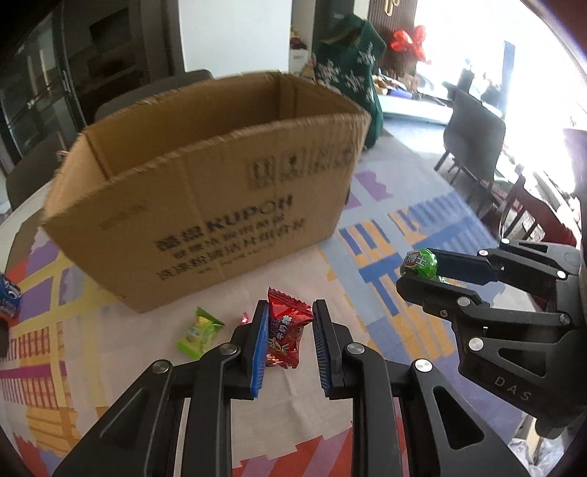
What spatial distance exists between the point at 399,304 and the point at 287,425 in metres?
0.160

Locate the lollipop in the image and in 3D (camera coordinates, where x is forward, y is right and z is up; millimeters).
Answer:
(421,262), at (126, 83, -8)

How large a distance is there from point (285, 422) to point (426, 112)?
10.103 ft

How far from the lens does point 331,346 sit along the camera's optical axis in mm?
83

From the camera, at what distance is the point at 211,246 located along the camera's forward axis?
16.1cm

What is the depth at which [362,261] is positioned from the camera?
0.783 ft

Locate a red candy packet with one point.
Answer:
(285, 330)

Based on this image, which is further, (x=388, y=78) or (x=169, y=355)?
(x=388, y=78)

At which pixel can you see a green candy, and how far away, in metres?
(200, 332), 0.175 metres

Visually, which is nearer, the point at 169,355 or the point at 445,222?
the point at 169,355

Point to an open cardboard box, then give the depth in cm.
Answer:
[219, 191], 12.4 cm

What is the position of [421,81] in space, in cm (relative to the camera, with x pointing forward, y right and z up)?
(184.3, 161.2, 207.1)

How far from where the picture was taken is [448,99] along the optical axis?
2208mm

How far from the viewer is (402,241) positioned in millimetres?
258

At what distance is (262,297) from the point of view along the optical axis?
211mm

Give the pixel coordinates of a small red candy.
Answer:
(243,318)

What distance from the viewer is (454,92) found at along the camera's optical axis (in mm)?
2069

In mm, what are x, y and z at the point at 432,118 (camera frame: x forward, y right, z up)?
(2108, 1814, 1684)

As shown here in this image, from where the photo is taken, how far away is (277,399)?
0.159 metres

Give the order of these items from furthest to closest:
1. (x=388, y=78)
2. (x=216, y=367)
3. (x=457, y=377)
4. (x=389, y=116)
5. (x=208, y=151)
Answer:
(x=389, y=116)
(x=388, y=78)
(x=457, y=377)
(x=208, y=151)
(x=216, y=367)

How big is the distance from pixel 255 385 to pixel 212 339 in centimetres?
13.6

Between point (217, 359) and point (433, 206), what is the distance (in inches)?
13.95
